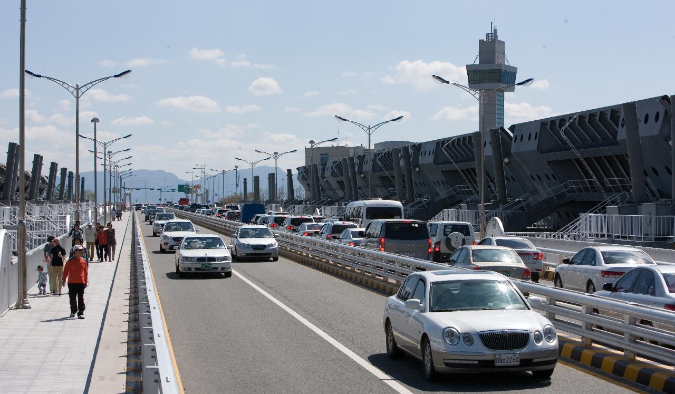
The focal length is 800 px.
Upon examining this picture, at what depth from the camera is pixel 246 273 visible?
90.3ft

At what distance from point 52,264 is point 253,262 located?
42.6 ft

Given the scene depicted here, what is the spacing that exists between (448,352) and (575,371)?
2.23 m

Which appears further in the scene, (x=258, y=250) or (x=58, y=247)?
(x=258, y=250)

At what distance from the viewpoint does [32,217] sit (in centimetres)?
4841

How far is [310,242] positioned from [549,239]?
1008 cm

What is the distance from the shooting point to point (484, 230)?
40062 millimetres

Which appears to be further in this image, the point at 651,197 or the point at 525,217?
the point at 525,217

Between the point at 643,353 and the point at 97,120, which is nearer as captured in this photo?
the point at 643,353

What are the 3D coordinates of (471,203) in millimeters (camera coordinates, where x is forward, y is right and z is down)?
(72938, 12303, 580)

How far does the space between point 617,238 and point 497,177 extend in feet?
79.7

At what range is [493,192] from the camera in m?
72.8

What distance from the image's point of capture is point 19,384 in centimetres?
1025

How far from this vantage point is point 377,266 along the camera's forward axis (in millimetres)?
23516

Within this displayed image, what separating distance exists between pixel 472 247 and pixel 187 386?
40.6ft

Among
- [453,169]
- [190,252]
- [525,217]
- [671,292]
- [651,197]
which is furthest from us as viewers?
[453,169]

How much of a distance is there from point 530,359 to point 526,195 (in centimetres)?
5625

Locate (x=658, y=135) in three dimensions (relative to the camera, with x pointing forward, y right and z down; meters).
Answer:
(42.84, 17.31, -3.29)

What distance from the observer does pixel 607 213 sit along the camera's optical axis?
43125 millimetres

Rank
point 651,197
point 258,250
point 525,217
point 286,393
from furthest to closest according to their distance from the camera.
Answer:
point 525,217 → point 651,197 → point 258,250 → point 286,393

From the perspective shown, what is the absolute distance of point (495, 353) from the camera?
9.44 m

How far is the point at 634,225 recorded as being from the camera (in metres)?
39.6

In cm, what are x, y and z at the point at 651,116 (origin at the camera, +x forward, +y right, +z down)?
(4341, 1713, -440)
